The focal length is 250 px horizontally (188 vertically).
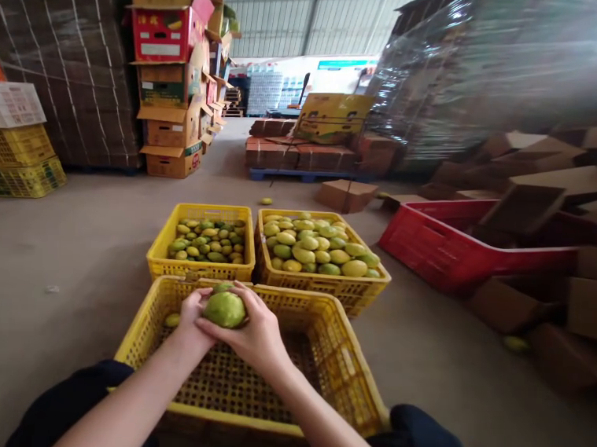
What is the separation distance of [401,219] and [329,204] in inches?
22.65

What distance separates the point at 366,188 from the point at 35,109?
2.32 metres

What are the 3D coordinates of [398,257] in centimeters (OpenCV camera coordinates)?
(46.7, 22.3, 159.6)

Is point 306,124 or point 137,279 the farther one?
point 306,124

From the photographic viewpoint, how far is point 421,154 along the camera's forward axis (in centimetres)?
263.9

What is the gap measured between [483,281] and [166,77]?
2149mm

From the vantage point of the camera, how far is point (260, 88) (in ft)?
22.06

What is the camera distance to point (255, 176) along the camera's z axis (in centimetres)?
205.0

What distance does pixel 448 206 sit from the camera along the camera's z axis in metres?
1.67

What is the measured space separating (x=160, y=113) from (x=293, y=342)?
1897 mm

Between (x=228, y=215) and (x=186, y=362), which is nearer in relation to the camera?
(x=186, y=362)

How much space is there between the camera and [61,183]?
4.629 ft

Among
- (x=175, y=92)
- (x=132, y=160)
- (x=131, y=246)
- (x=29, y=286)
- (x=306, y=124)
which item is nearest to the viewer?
(x=29, y=286)

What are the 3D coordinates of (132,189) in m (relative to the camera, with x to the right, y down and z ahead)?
(-1.259, -0.353, 1.660)

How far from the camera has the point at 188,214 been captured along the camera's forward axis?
1.10 meters

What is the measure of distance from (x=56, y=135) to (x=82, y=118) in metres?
0.32

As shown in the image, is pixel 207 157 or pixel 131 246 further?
pixel 207 157

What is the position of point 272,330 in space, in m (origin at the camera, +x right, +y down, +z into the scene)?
(-0.034, 0.179, 0.338)

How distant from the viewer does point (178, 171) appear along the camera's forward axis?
1.85 metres

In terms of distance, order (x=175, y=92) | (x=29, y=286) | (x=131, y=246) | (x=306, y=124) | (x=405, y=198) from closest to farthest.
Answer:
(x=29, y=286), (x=131, y=246), (x=175, y=92), (x=405, y=198), (x=306, y=124)

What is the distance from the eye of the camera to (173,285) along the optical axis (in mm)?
680

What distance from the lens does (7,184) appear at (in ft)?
3.67

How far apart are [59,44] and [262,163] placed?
177.8 cm
